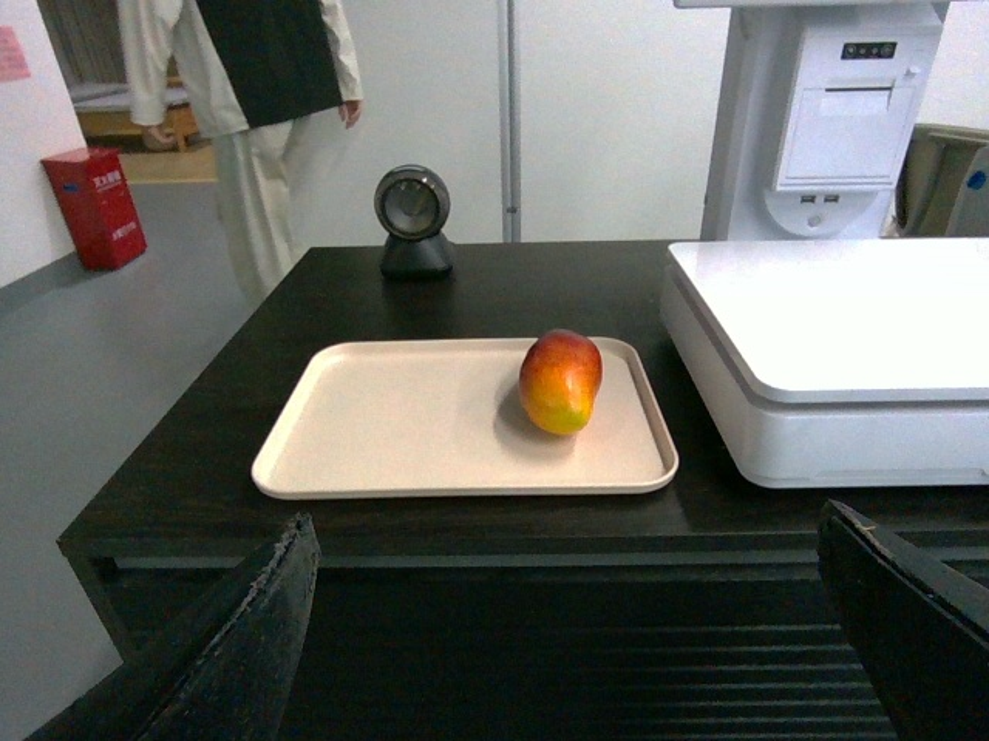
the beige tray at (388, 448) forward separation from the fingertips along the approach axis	0.31 m
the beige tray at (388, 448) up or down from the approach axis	down
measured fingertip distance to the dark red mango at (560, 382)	0.36 m
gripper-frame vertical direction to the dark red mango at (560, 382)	down
